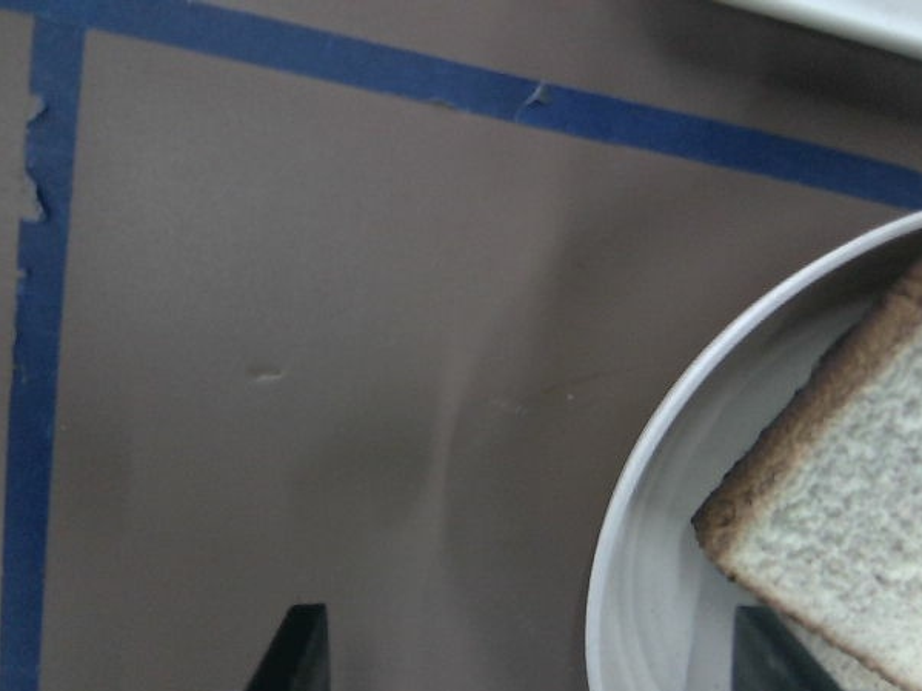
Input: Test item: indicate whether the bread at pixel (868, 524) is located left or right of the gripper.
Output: right
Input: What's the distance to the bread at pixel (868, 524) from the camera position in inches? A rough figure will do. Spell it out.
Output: six inches
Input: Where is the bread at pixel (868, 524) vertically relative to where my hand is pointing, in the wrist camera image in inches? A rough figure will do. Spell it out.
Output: one inch up
